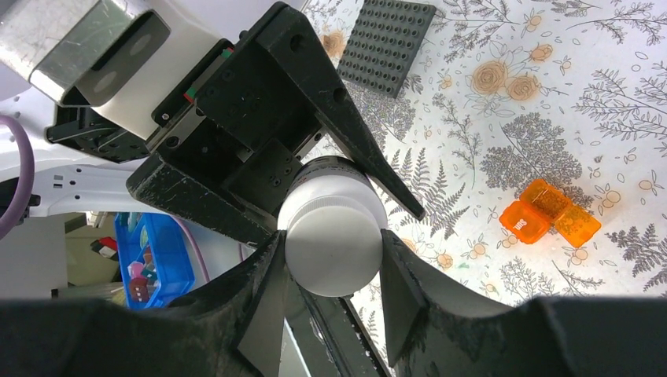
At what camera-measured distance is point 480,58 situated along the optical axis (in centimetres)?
40.3

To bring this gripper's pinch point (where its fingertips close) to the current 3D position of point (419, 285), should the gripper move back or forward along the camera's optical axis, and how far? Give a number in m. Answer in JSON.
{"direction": "back", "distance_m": 0.066}

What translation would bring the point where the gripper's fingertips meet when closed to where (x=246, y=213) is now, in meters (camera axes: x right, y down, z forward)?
(-0.044, -0.008, 0.021)

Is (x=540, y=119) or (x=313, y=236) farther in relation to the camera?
(x=540, y=119)

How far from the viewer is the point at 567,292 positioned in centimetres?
32.4

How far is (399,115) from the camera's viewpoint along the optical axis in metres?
0.470

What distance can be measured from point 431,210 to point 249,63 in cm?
32.8

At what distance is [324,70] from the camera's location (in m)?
0.155

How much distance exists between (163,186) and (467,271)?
0.344m

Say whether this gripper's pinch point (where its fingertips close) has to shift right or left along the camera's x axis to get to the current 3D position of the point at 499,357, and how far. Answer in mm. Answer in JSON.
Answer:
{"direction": "right", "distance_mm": 20}

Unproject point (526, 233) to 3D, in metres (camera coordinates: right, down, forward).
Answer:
(0.186, 0.041, 0.332)

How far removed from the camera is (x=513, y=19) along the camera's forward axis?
382 mm

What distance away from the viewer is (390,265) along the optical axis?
0.322ft

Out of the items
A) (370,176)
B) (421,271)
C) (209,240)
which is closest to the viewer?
(421,271)

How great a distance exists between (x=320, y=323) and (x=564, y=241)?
0.352m

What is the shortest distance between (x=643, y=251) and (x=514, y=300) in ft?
0.389

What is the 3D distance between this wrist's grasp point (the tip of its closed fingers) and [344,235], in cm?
1.9

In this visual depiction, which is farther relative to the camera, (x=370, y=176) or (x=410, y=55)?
(x=410, y=55)

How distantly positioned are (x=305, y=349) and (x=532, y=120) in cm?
45.3

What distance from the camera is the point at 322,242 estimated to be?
0.131m

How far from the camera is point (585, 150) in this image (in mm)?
326

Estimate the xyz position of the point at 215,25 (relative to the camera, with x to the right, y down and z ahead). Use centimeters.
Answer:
(-23.7, -32.6, 65.9)

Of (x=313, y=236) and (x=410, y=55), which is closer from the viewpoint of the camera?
(x=313, y=236)

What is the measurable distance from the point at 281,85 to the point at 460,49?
0.336m

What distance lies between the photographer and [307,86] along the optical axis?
153mm

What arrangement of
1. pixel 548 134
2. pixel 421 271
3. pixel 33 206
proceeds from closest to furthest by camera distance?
1. pixel 421 271
2. pixel 548 134
3. pixel 33 206

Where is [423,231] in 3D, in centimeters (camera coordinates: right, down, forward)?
(11.0, 4.9, 43.1)
